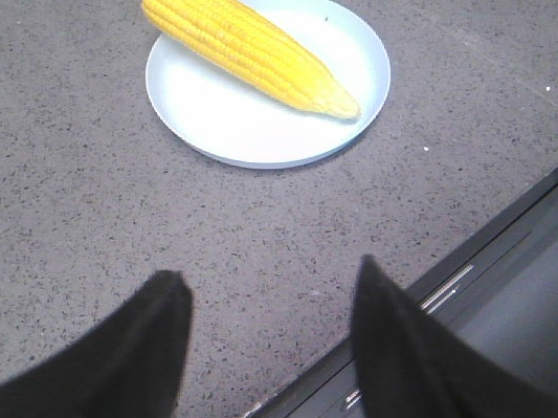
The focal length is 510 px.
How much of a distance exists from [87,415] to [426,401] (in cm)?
5.0

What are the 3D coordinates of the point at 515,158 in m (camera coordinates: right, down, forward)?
(0.165, -0.035, 0.362)

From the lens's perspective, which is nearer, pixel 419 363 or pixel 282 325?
pixel 419 363

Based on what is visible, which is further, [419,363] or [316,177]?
[316,177]

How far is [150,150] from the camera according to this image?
365 millimetres

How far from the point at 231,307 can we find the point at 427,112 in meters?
0.207

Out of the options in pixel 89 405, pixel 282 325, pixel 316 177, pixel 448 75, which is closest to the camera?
pixel 89 405

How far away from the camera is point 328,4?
422 millimetres

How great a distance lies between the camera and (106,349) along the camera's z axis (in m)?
0.083

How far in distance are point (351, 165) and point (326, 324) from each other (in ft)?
0.381

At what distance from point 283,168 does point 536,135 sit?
18.5cm

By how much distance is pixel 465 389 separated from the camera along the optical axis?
0.250ft

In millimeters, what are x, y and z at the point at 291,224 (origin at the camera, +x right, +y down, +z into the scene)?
(8, 10, 334)

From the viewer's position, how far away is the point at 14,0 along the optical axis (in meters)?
0.457

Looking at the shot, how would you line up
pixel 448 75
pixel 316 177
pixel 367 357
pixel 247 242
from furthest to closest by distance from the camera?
pixel 448 75 > pixel 316 177 > pixel 247 242 > pixel 367 357

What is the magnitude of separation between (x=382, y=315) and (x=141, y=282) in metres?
0.231

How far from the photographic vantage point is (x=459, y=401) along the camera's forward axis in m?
0.074

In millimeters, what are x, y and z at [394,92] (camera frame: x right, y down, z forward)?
(89, -90, 396)

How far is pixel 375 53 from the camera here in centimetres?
39.7

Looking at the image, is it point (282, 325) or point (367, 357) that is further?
point (282, 325)

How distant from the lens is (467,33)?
1.418 feet

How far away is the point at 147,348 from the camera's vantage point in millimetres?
91

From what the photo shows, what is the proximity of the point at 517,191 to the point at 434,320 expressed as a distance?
0.928 ft
